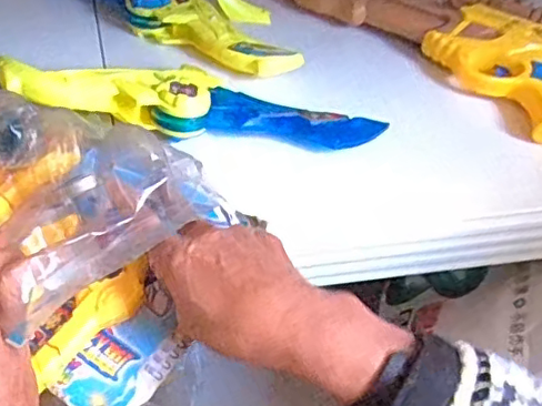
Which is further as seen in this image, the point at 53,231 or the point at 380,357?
the point at 53,231

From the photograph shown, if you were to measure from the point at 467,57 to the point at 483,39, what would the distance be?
0.019 m

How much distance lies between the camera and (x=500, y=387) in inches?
11.97

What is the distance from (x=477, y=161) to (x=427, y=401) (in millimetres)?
293

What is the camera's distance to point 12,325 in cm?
29.6

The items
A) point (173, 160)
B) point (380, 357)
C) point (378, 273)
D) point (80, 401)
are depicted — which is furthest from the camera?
point (378, 273)

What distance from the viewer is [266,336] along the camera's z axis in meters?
0.314

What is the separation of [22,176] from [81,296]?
3.89 inches

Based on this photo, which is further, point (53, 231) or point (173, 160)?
point (173, 160)

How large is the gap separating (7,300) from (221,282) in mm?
111

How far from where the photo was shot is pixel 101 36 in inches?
23.08

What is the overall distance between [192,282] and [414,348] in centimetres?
11.6

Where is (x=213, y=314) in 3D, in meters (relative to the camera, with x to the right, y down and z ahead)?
(-0.031, 0.058, 0.325)

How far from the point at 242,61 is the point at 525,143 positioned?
237 millimetres

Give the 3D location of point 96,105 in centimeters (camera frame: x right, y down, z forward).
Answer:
(-13.6, -7.5, 47.7)

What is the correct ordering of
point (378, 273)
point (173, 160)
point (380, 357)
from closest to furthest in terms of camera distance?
point (380, 357)
point (173, 160)
point (378, 273)

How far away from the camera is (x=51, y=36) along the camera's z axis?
0.585 metres

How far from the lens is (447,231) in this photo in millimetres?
532

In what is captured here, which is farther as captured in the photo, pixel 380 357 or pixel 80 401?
pixel 80 401

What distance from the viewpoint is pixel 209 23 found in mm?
560

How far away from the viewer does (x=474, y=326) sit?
1.905 feet

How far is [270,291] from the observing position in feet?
1.068

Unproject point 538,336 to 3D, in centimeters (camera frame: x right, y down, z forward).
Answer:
(20.9, 10.9, 54.1)
